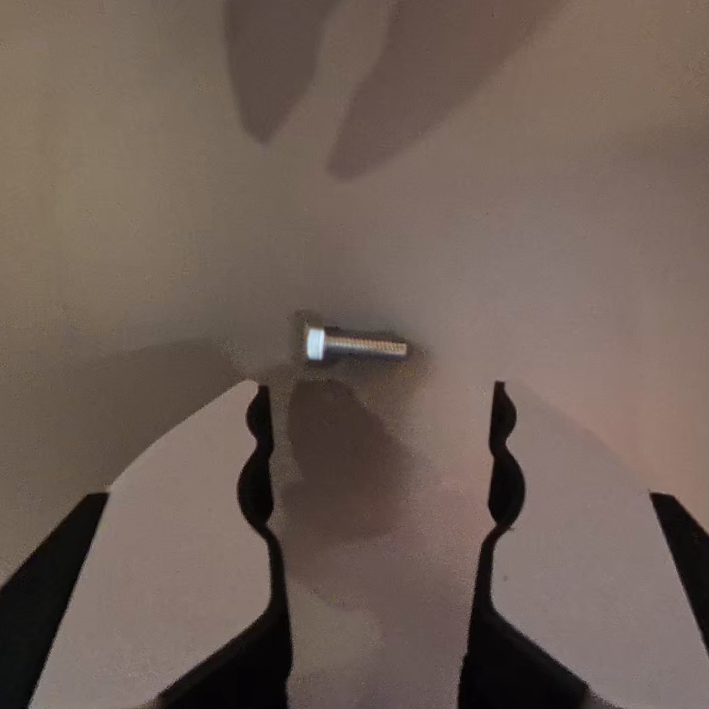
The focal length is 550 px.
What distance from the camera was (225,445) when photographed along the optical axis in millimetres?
102

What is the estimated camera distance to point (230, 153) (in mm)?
164

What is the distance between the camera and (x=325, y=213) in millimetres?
167

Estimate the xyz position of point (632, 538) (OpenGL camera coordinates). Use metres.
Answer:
(0.041, -0.027, -0.077)

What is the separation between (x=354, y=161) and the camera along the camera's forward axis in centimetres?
16.6

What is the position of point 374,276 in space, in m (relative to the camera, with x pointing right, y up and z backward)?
(0.007, 0.022, -0.171)

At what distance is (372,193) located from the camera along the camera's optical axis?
0.550 feet

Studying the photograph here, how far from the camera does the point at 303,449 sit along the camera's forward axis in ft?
0.575

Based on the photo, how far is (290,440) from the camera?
175 mm

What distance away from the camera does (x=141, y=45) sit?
159mm

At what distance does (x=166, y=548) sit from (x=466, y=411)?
0.118 metres

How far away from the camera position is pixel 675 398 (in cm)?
18.2

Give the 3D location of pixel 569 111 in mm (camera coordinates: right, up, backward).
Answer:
(63, 69, -169)
